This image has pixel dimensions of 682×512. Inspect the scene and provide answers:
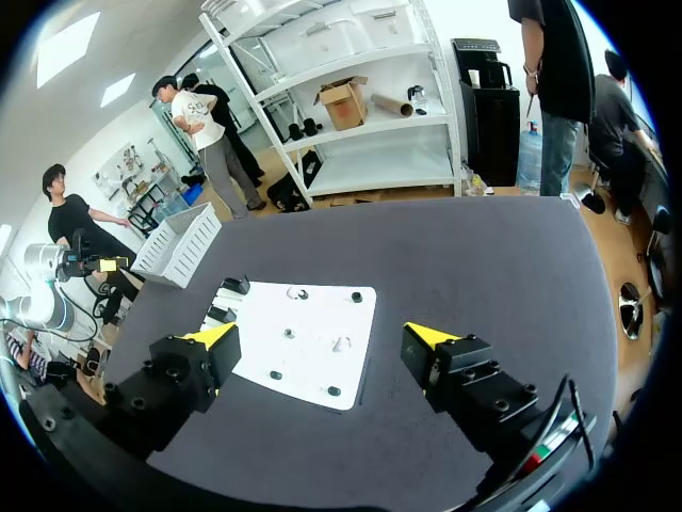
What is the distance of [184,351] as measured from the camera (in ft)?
0.203

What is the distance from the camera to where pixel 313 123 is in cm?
128.4

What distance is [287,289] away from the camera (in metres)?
0.345

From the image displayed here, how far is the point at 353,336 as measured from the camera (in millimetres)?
258

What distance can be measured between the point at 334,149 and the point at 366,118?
71.8 centimetres

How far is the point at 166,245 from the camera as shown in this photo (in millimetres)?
666

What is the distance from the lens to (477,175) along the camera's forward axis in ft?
3.908

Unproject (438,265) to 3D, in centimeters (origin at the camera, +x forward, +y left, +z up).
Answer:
(28.0, -15.0, -2.2)

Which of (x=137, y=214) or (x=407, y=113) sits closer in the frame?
(x=407, y=113)

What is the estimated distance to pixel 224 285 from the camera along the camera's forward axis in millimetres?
378

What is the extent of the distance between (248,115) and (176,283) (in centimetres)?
418.7

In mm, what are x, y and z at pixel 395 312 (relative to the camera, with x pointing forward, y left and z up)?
(262, -84, -78)

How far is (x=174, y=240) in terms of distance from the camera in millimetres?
681

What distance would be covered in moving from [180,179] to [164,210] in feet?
6.080

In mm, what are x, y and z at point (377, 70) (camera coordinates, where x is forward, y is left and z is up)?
(1142, -336, 1201)

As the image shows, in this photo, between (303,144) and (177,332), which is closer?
(177,332)

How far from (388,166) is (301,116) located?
0.814 metres

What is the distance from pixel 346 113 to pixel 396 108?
0.287 metres

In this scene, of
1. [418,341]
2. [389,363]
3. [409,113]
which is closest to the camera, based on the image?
[418,341]

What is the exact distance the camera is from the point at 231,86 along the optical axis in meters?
2.854

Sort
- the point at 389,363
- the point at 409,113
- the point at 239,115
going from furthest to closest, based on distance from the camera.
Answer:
1. the point at 239,115
2. the point at 409,113
3. the point at 389,363

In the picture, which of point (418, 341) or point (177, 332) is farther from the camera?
point (177, 332)

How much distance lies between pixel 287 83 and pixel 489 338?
57.57 inches
